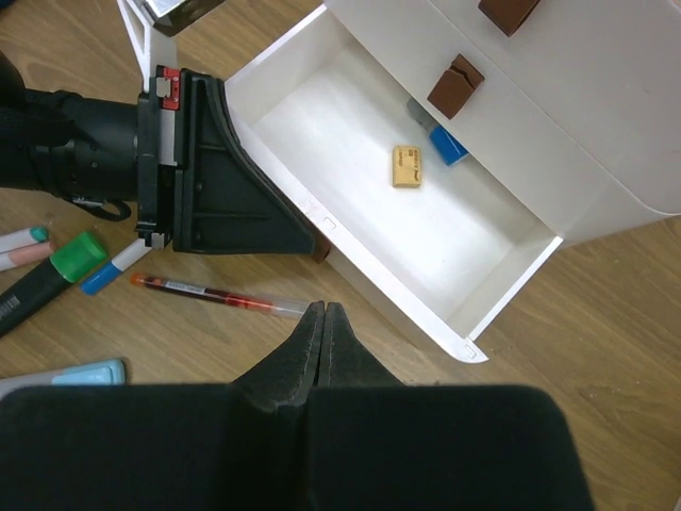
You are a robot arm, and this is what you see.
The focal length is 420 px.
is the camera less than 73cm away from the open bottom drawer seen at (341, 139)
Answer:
Yep.
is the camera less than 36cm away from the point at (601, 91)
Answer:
Yep.
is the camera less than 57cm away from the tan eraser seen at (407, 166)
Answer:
Yep.
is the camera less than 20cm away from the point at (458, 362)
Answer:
Nope.
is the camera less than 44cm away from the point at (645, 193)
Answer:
Yep.
